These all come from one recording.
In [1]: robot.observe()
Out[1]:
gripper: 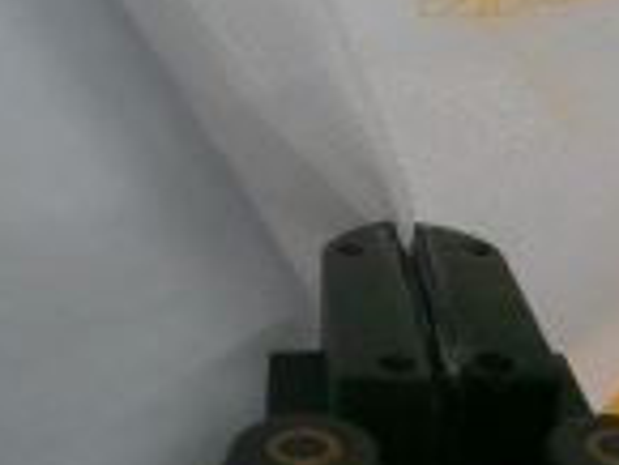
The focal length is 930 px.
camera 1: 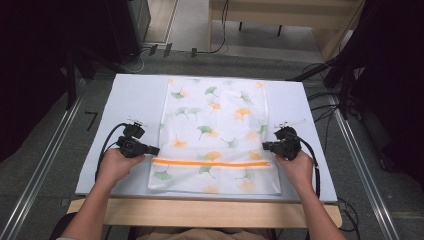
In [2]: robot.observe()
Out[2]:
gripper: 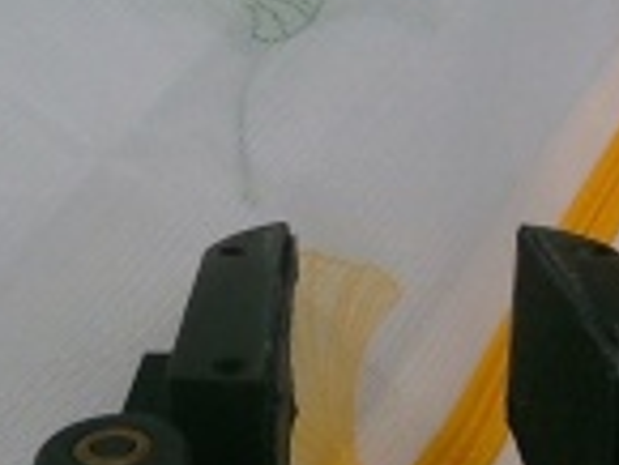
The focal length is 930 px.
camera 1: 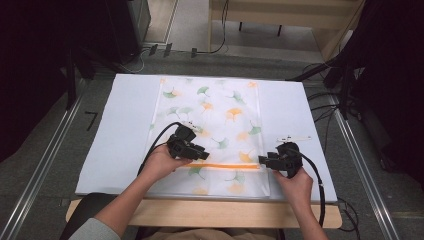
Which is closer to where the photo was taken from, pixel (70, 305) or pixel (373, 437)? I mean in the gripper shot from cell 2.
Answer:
pixel (70, 305)
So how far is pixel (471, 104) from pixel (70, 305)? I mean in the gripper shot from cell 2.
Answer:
~3.3 inches
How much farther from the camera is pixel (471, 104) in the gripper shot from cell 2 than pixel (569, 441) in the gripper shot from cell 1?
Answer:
3.6 inches
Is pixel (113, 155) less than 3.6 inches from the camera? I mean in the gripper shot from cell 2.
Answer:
nope
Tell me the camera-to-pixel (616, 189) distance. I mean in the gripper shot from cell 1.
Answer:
~5.9 inches
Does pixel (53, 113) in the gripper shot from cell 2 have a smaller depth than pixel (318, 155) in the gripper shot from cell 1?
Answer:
nope
